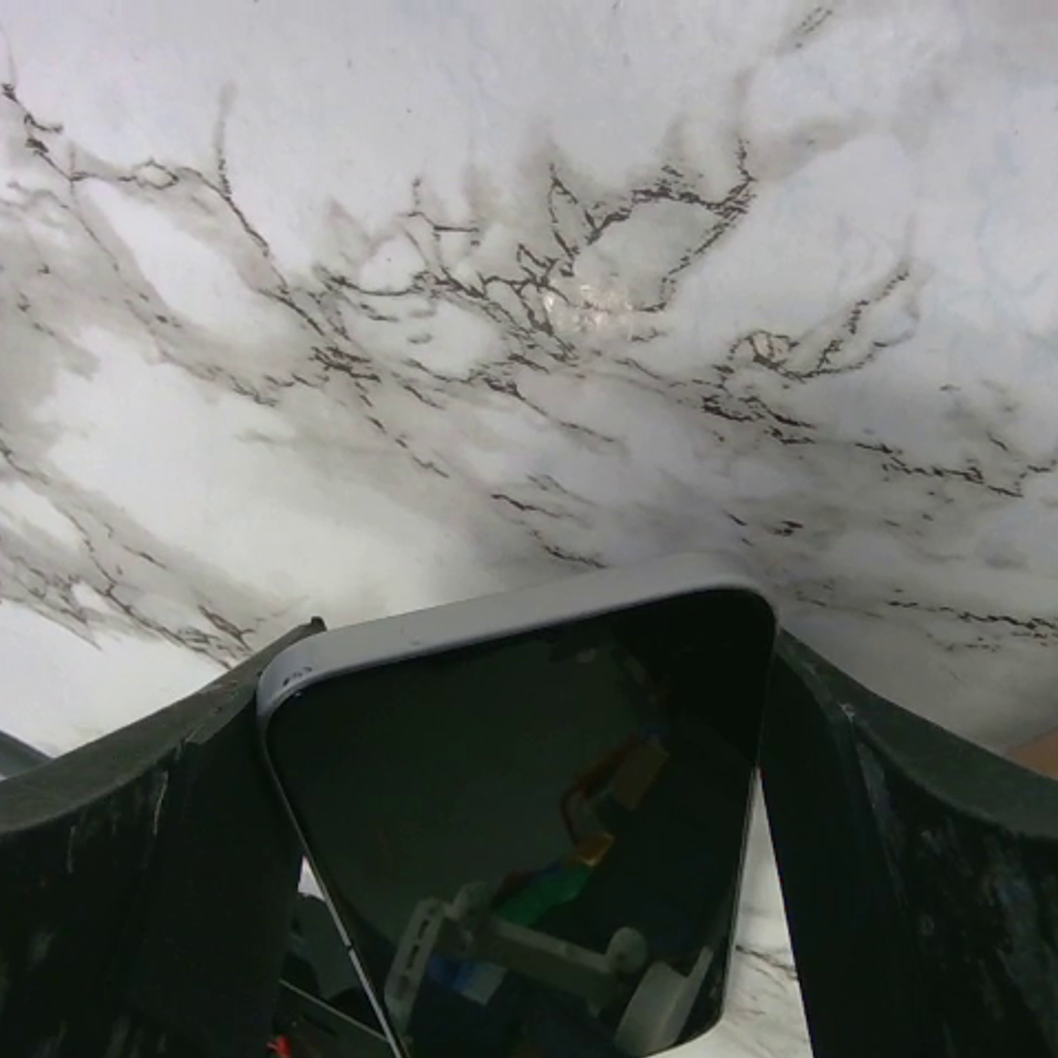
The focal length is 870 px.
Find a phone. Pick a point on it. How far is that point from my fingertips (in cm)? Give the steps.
Where the fingertips would meet: pixel (542, 650), depth ≈ 14.9 cm
Phone: pixel (515, 771), depth ≈ 12.7 cm
Forward = object depth - fingertip depth = 12.7 - 14.9 = -2.2 cm
Right of the fingertips ≈ -0.3 cm
Down from the fingertips ≈ 1.5 cm
Total distance = sqrt(forward^2 + right^2 + down^2) = sqrt((-2.2)^2 + (-0.3)^2 + 1.5^2) = 2.7 cm
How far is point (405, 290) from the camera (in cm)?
14.9
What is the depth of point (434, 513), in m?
0.170
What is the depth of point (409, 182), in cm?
13.9
